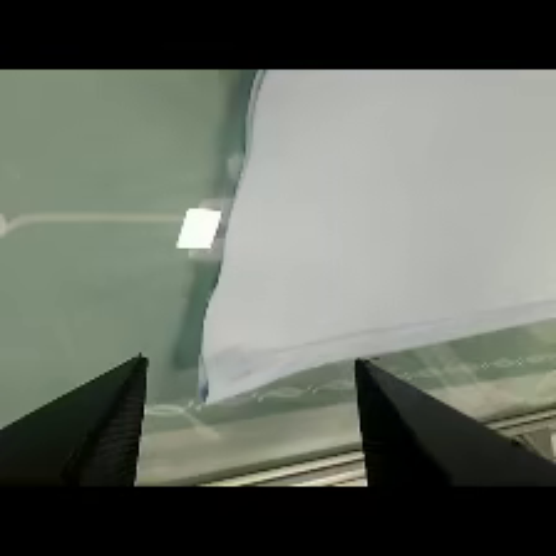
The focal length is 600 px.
Q1. Camera-to-pixel (157, 313) range? (Unit: centimeters) Number only.
A1. 25

Q2. Could you estimate how far pixel (135, 239) is from the camera? (Unit: centimeters) Number only.
A2. 23

Q3. Estimate how far from the lens pixel (165, 145) is. (Unit: centimeters) Number only.
A3. 21

Q4. What's the 3D distance pixel (135, 239) to pixel (38, 254)? (Unit: centimeters) Number only.
A4. 4

Q5. Measure how far pixel (165, 145) and pixel (515, 115) are from each other. (Unit: centimeters) Number only.
A5. 16

Q6. Out of pixel (376, 170) and pixel (38, 254), which is closer in?
A6. pixel (38, 254)

Q7. I'd like the distance from the camera to pixel (160, 264). (Unit: centimeters) Number only.
A7. 24

